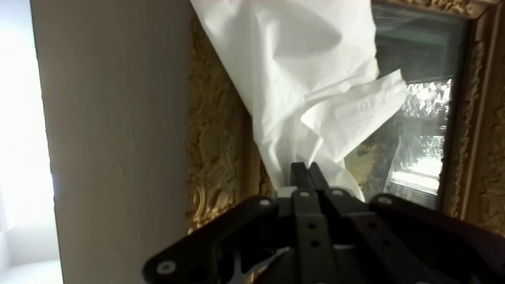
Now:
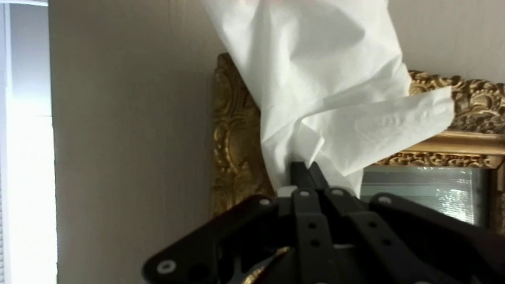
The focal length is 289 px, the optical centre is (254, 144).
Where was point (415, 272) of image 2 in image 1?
on the gripper
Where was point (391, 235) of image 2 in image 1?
on the gripper
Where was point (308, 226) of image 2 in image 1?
on the gripper
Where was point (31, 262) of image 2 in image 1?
[22, 193]
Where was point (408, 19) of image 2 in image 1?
out of view
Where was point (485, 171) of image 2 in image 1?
[466, 20]
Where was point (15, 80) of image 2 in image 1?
out of view
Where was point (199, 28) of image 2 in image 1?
out of view
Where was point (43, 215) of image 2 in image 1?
[31, 148]
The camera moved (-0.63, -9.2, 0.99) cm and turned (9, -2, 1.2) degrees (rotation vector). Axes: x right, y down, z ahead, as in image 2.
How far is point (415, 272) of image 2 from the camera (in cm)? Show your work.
In image 1: it moves with the camera, so can't triangulate
Estimated depth ≈ 7.4 cm
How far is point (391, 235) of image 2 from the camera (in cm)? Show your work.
In image 1: it moves with the camera, so can't triangulate
Estimated depth ≈ 9.2 cm
